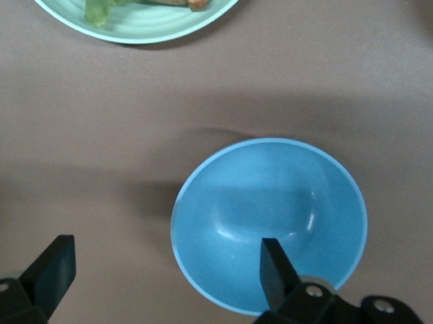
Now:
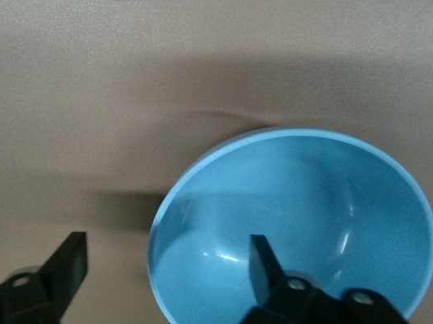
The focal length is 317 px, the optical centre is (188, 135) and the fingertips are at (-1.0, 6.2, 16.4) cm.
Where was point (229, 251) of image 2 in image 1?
[227, 230]
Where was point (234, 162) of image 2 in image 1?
[231, 163]
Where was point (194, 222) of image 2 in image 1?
[202, 207]
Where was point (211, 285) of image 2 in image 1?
[214, 254]
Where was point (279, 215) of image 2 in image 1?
[264, 203]
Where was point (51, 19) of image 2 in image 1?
[104, 63]
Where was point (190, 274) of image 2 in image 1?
[199, 244]
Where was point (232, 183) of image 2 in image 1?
[229, 179]
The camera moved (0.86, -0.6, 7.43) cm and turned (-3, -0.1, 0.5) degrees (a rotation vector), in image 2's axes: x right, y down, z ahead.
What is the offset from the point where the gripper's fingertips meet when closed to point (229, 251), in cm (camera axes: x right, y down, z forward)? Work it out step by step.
In image 1: (227, 230)
Lens distortion: small
Without the rotation = (227, 230) rotated by (3, 0.1, -0.5) degrees = (228, 212)
Parallax in y = 212 - 251 = -39 px
Pixels from centre = 212 - 135 = 77 px
Depth = (focal length * move down - pixels from centre * move ahead) / parallax = (317 * (-0.6) - 77 * 7.43) / (-39) = (-190.2 - 572.11) / (-39) = -762.31 / (-39) = 19.5 cm
Right of the camera = (x - centre x) * depth / focal length = (229 - 188) * 19.5 / 317 = 2.5 cm
Down from the camera = (y - centre y) * depth / focal length = (251 - 135) * 19.5 / 317 = 7.1 cm
Offset = (right, down, depth) - fingertips = (2.5, 7.1, 19.5) - (-1.0, 6.2, 16.4) = (3.5, 0.9, 3.1) cm
Between the fingers? no
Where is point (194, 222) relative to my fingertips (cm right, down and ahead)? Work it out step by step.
In image 1: (202, 207)
Lens distortion: small
Without the rotation = (202, 207) rotated by (3, 0.1, -0.5) degrees = (203, 190)
Parallax in y = 190 - 222 = -32 px
Pixels from centre = 190 - 135 = 55 px
Depth = (focal length * move down - pixels from centre * move ahead) / parallax = (317 * (-0.6) - 55 * 7.43) / (-32) = (-190.2 - 408.65) / (-32) = -598.85 / (-32) = 18.7 cm
Right of the camera = (x - centre x) * depth / focal length = (194 - 188) * 18.7 / 317 = 0.4 cm
Down from the camera = (y - centre y) * depth / focal length = (222 - 135) * 18.7 / 317 = 5.1 cm
Offset = (right, down, depth) - fingertips = (0.4, 5.1, 18.7) - (-1.0, 6.2, 16.4) = (1.4, -1.1, 2.3) cm
Between the fingers? no
